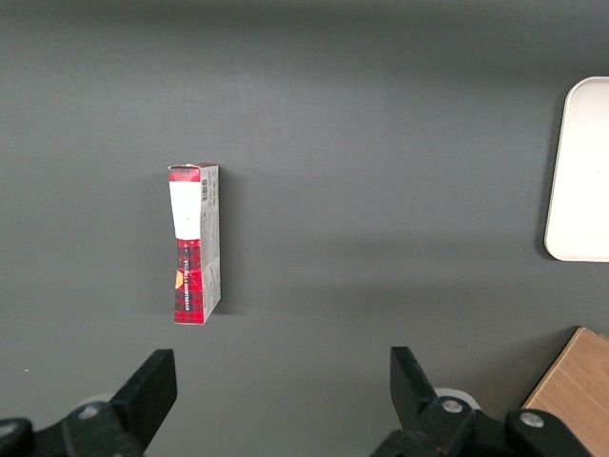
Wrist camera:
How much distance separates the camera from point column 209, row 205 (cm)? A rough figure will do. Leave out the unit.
48

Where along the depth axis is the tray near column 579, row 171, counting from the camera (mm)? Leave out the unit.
529

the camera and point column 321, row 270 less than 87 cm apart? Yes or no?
yes

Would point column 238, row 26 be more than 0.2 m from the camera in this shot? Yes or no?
yes

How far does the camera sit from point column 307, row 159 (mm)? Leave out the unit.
523

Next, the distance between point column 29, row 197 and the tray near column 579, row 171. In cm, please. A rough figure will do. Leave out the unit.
79

